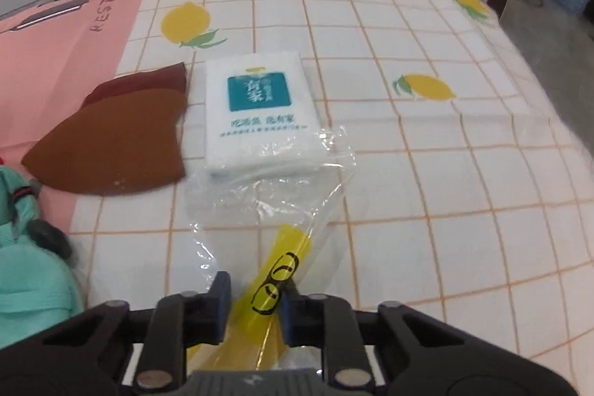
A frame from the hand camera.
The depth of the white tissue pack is 8 inches.
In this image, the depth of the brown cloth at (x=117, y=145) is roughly 8 inches.
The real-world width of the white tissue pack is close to 3 inches.
